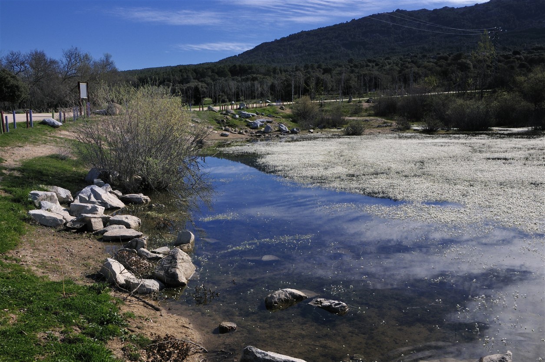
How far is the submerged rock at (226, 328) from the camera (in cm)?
733.2
